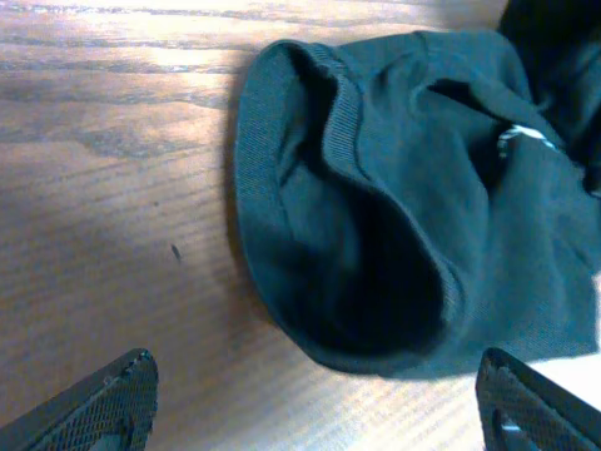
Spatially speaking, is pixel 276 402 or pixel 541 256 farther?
pixel 541 256

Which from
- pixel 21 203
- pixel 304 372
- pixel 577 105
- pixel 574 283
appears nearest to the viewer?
pixel 21 203

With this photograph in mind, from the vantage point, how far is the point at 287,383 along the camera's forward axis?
0.471 ft

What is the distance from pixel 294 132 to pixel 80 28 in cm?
8.9

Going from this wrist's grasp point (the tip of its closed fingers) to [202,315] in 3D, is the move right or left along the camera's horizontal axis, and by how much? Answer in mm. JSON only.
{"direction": "left", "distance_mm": 35}

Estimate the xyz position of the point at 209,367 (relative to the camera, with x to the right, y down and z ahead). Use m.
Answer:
(-0.030, 0.047, 0.134)

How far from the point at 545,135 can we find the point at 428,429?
0.151 meters

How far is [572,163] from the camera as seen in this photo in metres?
0.209

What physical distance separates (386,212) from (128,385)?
10.2 cm

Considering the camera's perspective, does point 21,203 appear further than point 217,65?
No

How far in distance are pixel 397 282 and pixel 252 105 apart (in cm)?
8.7

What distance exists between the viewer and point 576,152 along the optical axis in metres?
0.213

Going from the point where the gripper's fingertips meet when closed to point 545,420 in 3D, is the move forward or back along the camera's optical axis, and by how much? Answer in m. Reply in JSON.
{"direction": "back", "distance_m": 0.027}

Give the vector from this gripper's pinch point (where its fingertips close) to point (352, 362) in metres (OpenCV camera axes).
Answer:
(0.014, 0.008, 0.027)

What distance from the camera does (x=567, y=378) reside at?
0.206 m

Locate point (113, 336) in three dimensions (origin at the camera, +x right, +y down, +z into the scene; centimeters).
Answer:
(-5.7, 3.4, 12.5)

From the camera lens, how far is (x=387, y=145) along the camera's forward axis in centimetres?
17.1

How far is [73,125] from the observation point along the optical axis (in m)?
0.140

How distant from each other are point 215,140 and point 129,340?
0.080 meters

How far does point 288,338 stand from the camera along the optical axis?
149mm

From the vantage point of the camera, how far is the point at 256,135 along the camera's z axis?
0.520 ft

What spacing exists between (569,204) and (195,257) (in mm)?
185

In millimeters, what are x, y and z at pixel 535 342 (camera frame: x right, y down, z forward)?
(88, 44, 148)

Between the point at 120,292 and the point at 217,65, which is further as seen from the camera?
the point at 217,65

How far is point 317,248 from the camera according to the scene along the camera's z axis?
0.520 ft

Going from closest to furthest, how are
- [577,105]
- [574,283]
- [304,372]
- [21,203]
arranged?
[21,203], [304,372], [574,283], [577,105]

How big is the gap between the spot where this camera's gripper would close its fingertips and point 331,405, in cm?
6.2
